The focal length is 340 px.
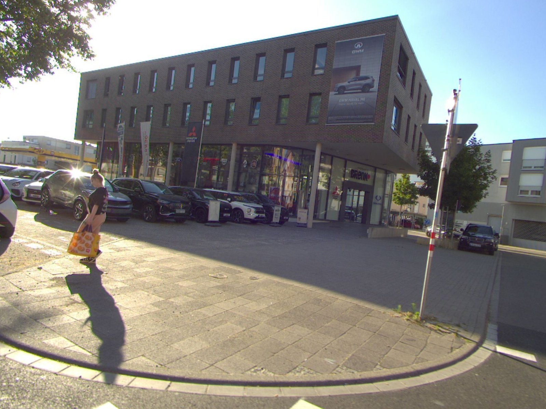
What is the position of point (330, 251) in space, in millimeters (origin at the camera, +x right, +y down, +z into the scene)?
(2080, 1635, 12041)

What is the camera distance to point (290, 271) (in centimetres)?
763

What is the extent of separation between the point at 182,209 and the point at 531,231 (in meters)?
40.8

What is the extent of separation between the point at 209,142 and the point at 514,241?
3684cm

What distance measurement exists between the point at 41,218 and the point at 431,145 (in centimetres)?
1272

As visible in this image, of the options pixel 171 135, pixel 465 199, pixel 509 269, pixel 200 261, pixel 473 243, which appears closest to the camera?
pixel 200 261

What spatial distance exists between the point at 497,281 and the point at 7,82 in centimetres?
2118

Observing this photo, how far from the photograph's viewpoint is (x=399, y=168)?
28.8m

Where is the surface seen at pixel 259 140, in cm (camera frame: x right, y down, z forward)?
(-97, -450, 2501)

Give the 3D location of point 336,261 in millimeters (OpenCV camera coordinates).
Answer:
(1875, 1621, 9763)

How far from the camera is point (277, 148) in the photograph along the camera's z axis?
2810 centimetres

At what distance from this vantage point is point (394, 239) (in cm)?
2236

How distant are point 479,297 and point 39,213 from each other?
600 inches

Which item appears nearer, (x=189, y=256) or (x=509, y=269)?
(x=189, y=256)

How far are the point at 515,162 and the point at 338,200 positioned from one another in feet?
84.1

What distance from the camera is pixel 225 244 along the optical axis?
10736 millimetres

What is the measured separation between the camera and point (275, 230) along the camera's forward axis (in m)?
18.0

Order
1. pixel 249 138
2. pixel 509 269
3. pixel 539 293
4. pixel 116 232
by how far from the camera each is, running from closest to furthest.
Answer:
pixel 539 293 < pixel 116 232 < pixel 509 269 < pixel 249 138

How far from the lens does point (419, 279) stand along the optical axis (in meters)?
8.61

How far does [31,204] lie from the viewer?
1539 cm

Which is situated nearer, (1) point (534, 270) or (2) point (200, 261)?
(2) point (200, 261)

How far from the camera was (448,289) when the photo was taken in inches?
306
